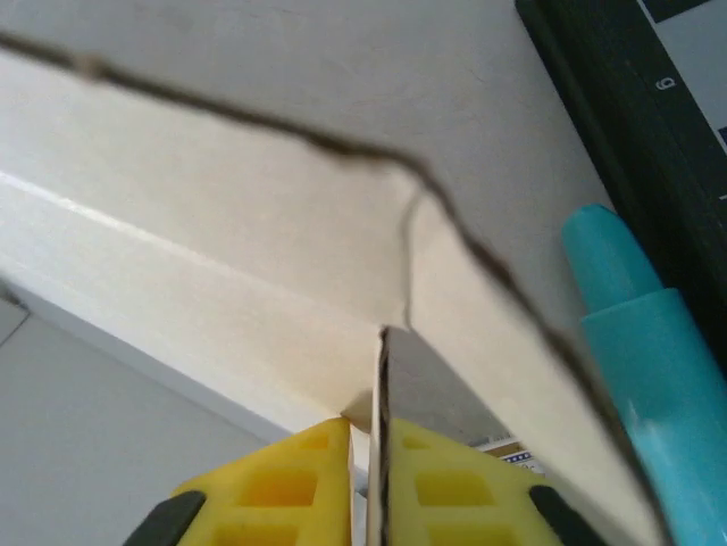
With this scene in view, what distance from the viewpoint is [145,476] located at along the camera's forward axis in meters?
0.201

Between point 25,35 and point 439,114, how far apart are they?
25.5 centimetres

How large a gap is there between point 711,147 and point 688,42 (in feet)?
0.114

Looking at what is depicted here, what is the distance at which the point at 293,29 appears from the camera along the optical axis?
222 mm

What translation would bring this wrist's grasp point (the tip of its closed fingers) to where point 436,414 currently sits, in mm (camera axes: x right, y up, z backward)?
(30, -20, -83)

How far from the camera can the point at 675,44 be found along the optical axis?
138mm

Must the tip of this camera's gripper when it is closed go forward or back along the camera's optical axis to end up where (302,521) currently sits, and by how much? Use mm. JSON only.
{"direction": "back", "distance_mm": 35}

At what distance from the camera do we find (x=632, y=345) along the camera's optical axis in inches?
5.47

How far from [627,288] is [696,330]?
0.023 metres

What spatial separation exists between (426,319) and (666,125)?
0.104 meters

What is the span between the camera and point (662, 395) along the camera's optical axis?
0.133m

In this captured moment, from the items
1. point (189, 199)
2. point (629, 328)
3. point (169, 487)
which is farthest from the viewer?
point (189, 199)

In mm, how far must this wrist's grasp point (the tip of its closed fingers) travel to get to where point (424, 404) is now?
90

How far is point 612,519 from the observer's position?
15.5 centimetres

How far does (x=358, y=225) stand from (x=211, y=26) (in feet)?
0.457

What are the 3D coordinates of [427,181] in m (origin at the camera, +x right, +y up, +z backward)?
(0.030, 0.040, -0.193)

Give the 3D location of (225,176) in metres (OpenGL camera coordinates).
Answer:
(-0.065, 0.048, -0.217)

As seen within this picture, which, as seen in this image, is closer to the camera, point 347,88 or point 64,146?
point 347,88

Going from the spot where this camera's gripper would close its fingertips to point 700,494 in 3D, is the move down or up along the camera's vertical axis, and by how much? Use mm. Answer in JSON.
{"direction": "down", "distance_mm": 28}

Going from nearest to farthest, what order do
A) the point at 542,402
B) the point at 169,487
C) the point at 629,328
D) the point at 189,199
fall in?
the point at 629,328 → the point at 542,402 → the point at 169,487 → the point at 189,199

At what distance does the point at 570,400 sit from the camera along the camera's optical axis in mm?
165

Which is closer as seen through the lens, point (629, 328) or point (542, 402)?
point (629, 328)

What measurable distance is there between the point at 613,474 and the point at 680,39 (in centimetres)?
14.6

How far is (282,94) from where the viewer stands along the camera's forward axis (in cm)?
21.7

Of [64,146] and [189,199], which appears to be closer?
[189,199]

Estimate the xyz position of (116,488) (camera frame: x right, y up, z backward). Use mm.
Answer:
(-111, -98, -203)

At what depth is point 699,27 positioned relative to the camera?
0.137 metres
